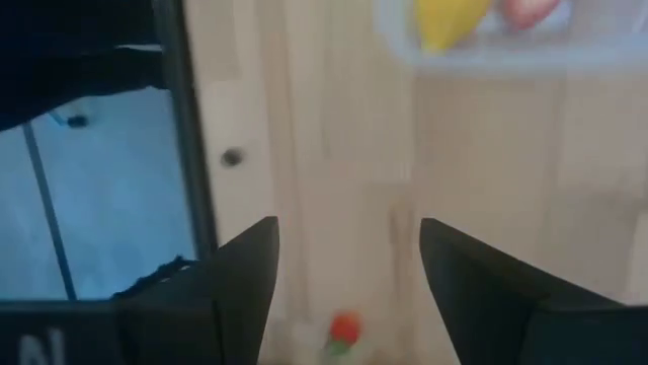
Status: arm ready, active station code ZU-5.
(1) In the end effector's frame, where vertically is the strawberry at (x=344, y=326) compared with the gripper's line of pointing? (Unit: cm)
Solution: Roughly 15.6 centimetres down.
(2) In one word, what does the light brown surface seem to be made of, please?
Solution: Wood
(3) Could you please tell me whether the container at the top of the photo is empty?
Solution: No, it has yellow and red items in it.
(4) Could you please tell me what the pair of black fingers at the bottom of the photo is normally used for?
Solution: Picking up objects
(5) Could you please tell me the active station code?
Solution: ZU-5
